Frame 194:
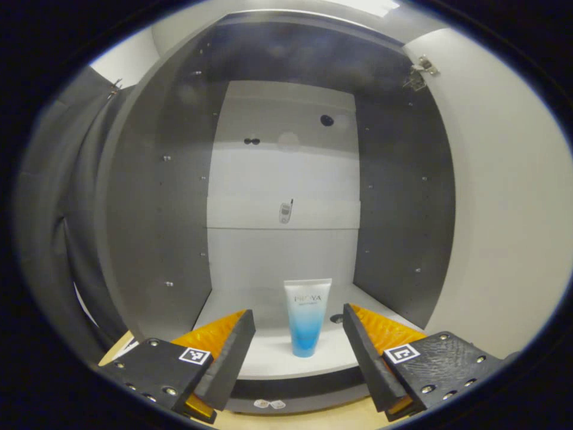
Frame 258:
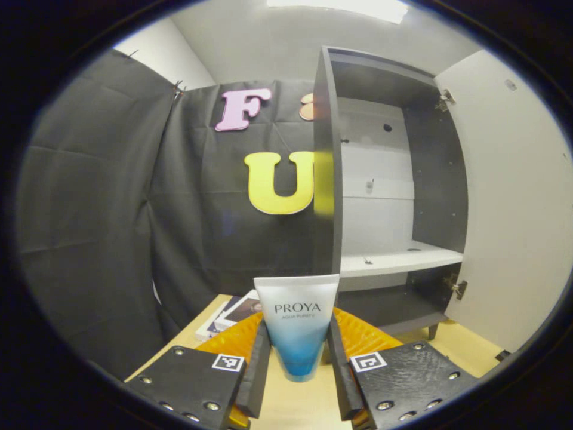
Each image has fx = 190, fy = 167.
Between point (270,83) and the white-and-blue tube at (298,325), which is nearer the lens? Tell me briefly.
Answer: It looks like the white-and-blue tube at (298,325) is nearer.
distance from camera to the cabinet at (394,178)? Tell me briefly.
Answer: It's 0.621 m away.
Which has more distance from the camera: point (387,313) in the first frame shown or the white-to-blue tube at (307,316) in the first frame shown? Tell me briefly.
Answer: It would be point (387,313) in the first frame shown.
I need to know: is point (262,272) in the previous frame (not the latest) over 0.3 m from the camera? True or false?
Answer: true
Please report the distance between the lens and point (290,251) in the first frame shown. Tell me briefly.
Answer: Approximately 0.445 m.
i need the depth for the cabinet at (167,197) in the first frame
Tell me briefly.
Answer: Its depth is about 0.203 m.
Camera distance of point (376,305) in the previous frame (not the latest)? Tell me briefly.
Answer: Close to 0.334 m.
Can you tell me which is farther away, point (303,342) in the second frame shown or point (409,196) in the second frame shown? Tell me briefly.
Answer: Point (409,196) in the second frame shown.
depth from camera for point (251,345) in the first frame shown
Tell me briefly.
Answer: Maybe 0.219 m.
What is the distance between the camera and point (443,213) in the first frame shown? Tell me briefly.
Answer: About 0.204 m from the camera.
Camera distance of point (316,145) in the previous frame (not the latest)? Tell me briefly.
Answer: Its depth is about 0.457 m.
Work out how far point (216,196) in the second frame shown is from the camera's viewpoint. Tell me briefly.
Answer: Looks like 0.842 m.
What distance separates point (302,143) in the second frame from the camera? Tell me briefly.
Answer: About 0.865 m from the camera.
